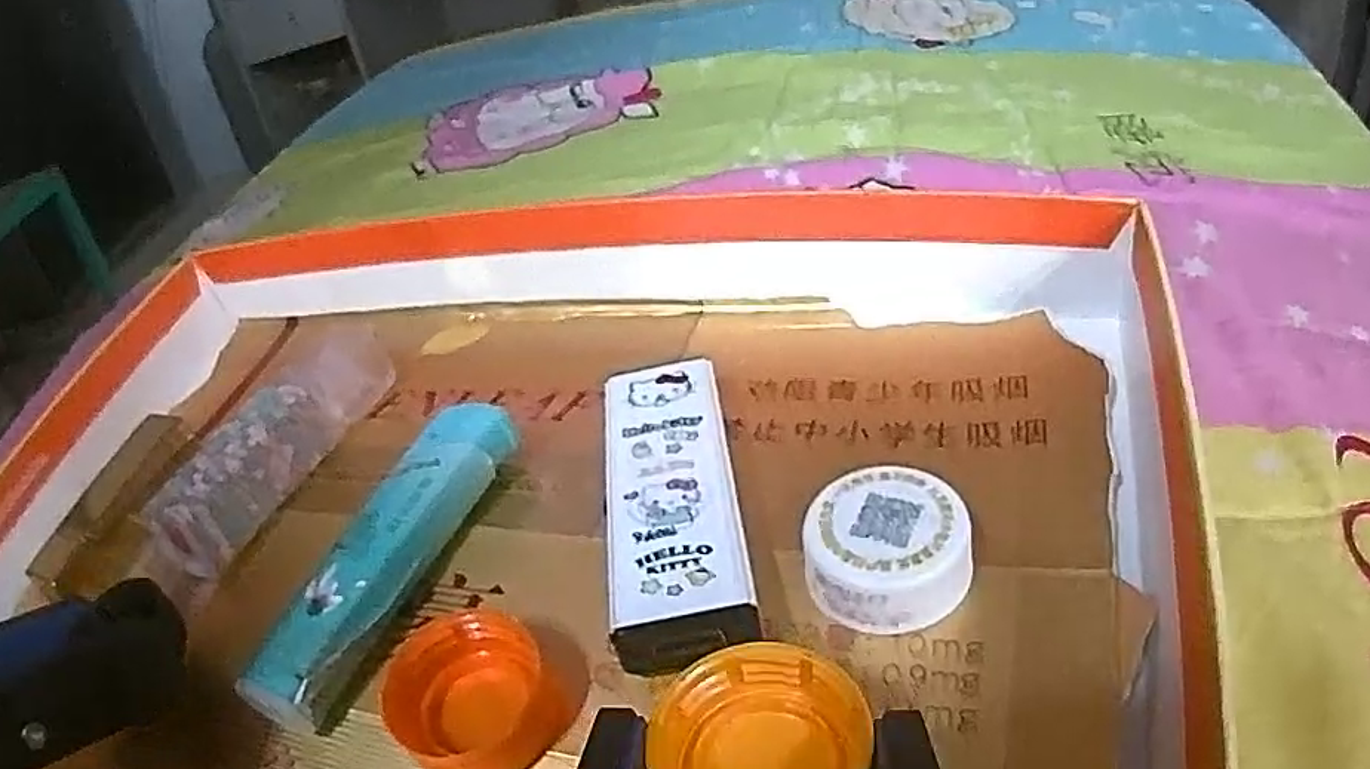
<question>If you're looking at the small orange cap at pixel (473, 698) in the image and want to look at the white QR-code cap at pixel (885, 537) next, which way do you shift your gaze, left or right?
a: right
b: left</question>
<answer>a</answer>
<question>Copying the photo's arrangement of the small orange cap at pixel (473, 698) and the white QR-code cap at pixel (885, 537) onto a shelf, which side would the white QR-code cap at pixel (885, 537) occupy, left or right?
a: right
b: left</question>
<answer>a</answer>
